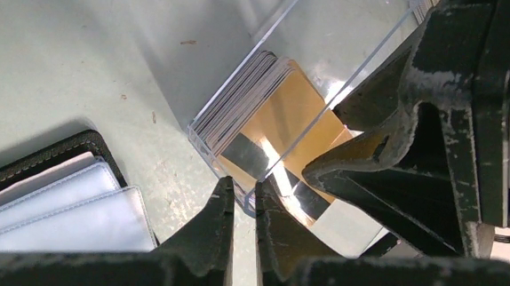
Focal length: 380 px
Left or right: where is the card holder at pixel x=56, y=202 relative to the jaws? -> left
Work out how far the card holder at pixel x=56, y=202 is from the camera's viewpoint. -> roughly 6.3 inches
